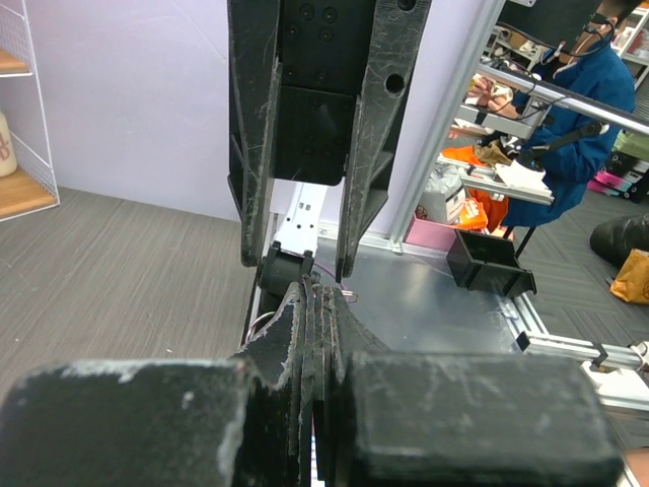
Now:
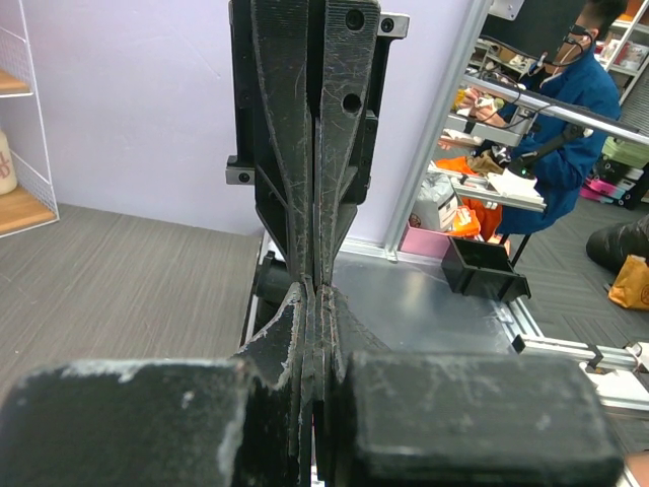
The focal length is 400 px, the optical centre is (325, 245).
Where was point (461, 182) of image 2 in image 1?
[468, 172]
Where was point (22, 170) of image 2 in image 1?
[22, 153]
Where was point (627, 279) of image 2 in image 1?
[630, 273]
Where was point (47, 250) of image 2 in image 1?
[47, 235]
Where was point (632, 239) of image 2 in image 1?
[637, 233]
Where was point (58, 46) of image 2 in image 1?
[58, 24]
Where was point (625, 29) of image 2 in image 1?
[640, 17]
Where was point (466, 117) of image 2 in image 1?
[476, 106]
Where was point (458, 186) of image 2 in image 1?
[465, 176]
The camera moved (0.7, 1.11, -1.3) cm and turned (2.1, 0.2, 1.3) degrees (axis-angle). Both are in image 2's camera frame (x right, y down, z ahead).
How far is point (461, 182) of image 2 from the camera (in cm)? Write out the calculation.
In image 1: (468, 172)
Lens distortion: small
Corrected for the turn = (468, 172) rotated by (-2.1, -0.2, -1.3) degrees = (464, 184)
Disparity in x = 464 - 461 = 3 px, too small to triangulate
Depth by eye ~ 139.5 cm
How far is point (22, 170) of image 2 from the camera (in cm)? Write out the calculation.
In image 1: (22, 153)
Lens distortion: small
Corrected for the turn = (22, 153) rotated by (-2.1, -0.2, -1.3) degrees = (20, 175)
Disparity in y = 175 - 170 = 5 px, too small to triangulate
Depth by eye ~ 78.8 cm
